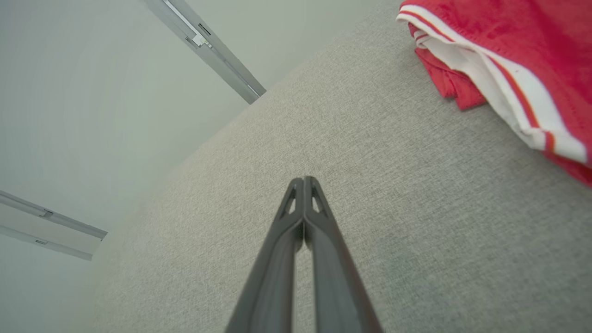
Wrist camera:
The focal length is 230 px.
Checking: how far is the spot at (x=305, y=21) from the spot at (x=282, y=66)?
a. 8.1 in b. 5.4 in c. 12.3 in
b

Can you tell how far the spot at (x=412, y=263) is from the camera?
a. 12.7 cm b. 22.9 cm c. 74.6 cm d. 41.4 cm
a

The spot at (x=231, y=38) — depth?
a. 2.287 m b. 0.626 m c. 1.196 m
b

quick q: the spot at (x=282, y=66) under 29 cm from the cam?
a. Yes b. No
b

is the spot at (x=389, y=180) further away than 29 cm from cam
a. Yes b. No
b

